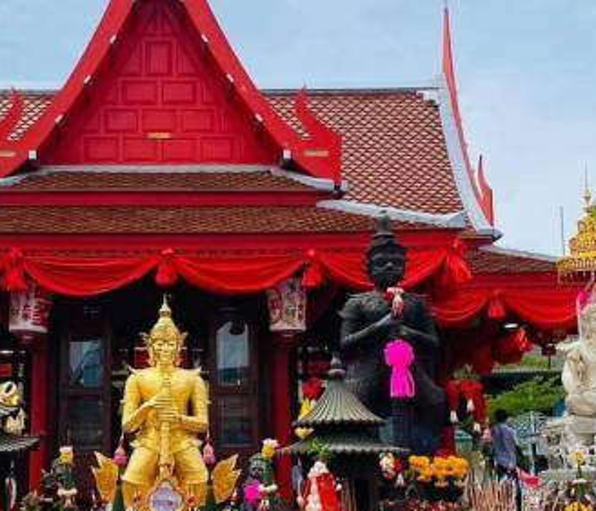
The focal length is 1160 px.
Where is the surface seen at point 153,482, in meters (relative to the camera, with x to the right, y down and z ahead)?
(-1.25, 1.96, 9.99)

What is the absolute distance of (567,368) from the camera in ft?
47.8

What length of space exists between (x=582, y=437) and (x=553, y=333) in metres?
2.18

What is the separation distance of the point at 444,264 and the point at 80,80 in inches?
230

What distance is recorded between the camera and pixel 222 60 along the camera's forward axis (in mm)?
16522

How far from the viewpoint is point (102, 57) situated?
16.4 meters

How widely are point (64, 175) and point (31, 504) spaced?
272 inches

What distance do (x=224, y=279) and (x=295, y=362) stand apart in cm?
308

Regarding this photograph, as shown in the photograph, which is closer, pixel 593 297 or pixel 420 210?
pixel 593 297

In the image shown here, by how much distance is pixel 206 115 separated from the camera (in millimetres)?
16655

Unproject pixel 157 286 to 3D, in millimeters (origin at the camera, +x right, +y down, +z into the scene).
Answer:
(-1774, 388, 14560)

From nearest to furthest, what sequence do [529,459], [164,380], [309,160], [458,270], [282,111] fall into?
[164,380], [458,270], [309,160], [282,111], [529,459]

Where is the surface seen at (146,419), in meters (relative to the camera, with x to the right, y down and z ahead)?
(-1.32, 1.42, 10.04)

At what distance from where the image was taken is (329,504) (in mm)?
8380

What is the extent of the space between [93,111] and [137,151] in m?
0.87

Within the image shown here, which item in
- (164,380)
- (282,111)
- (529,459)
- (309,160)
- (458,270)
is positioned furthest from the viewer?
(529,459)

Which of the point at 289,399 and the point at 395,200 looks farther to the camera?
the point at 395,200

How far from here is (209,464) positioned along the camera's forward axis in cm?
1285

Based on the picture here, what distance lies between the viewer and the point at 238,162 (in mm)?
16450

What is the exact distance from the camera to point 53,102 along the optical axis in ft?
51.8

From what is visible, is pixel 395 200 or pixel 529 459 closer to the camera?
pixel 395 200

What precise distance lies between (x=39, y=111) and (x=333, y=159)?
5.44 m

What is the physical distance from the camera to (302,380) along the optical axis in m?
16.1
